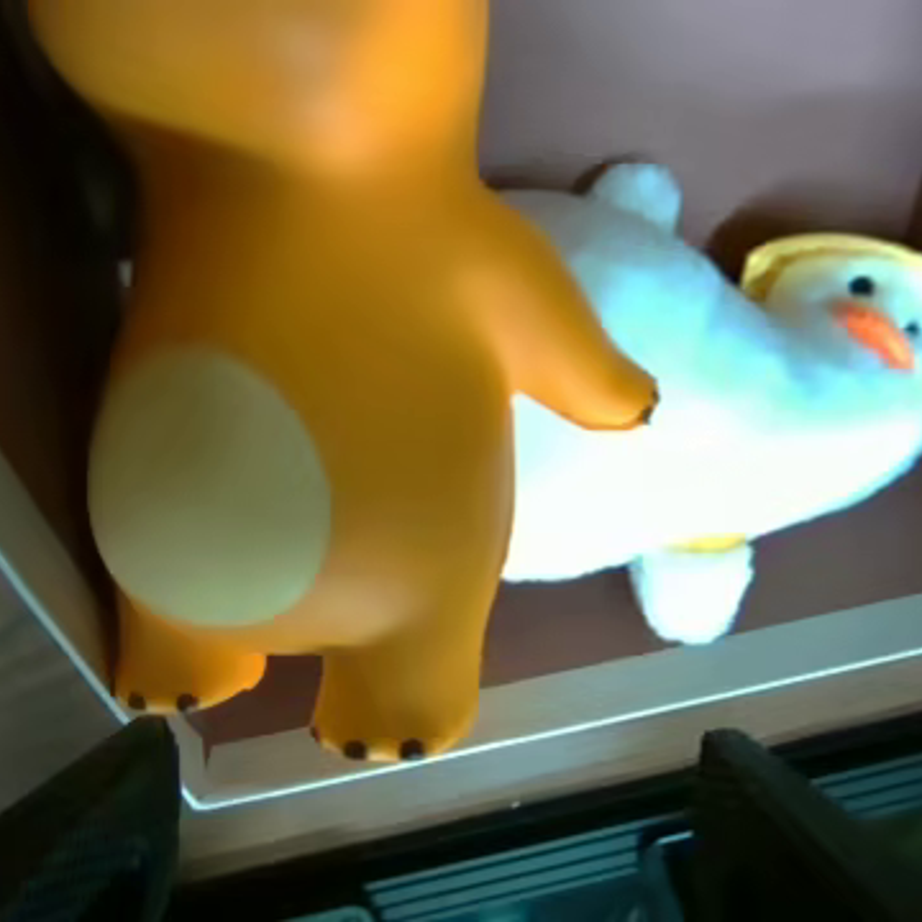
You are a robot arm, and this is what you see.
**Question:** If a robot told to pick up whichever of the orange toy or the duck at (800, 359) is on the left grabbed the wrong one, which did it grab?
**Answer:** the duck

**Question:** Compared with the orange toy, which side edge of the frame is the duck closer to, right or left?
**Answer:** right

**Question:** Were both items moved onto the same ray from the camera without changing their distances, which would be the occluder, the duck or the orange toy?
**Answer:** the orange toy

